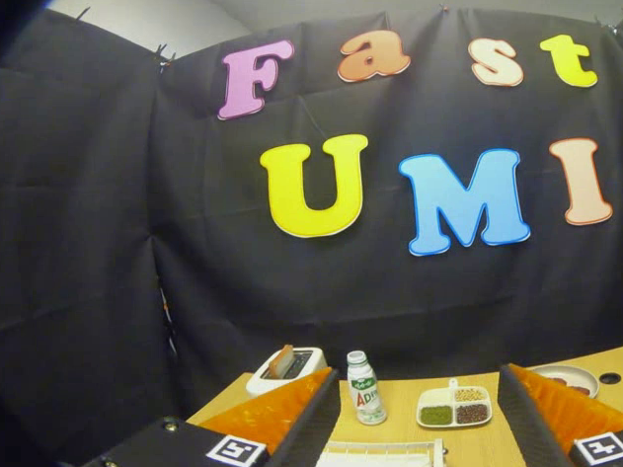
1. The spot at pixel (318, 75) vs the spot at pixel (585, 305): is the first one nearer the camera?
nope
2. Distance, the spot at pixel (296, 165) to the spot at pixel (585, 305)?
99.0 cm
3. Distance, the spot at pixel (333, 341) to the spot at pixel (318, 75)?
91.7 cm
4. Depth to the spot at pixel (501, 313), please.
75.6 cm
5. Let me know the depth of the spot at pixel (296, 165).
91.5 cm
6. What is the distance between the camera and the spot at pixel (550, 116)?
73.7 cm
